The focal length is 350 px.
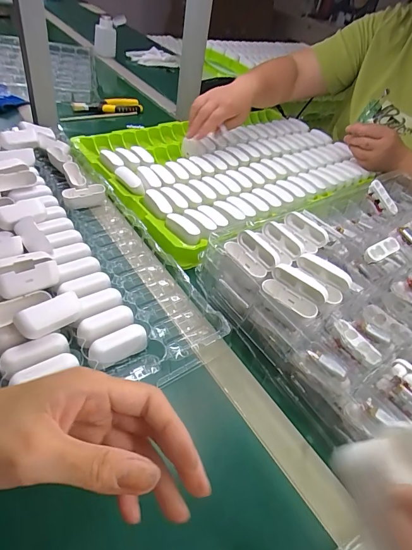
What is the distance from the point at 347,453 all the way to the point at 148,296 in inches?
11.99

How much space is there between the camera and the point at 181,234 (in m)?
0.529

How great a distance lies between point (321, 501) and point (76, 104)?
921mm

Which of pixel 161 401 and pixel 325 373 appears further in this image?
pixel 325 373

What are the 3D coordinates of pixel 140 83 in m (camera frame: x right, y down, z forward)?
(-0.193, -0.565, 1.045)

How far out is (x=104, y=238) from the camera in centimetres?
51.7

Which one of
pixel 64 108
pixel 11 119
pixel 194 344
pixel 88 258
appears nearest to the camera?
pixel 194 344

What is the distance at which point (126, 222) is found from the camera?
0.545 meters

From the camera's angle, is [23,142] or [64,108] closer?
[23,142]

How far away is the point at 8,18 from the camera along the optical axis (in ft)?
4.720

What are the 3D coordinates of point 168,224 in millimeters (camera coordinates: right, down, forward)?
(-57, -76, 538)

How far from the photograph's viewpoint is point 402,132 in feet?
2.558

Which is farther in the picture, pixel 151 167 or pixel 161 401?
pixel 151 167

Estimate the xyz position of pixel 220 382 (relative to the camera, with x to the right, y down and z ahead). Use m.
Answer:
(0.015, 0.117, 0.384)

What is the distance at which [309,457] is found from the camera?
0.337m

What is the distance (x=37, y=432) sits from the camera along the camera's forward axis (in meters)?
0.172

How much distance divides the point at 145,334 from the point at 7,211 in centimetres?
25.5

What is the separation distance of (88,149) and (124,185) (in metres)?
0.182

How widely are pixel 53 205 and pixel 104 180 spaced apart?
0.117 metres

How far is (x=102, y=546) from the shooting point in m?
0.269

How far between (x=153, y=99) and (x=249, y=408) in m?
0.938

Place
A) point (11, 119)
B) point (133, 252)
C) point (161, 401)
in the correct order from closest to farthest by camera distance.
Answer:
point (161, 401) → point (133, 252) → point (11, 119)

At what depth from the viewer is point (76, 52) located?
3.605ft
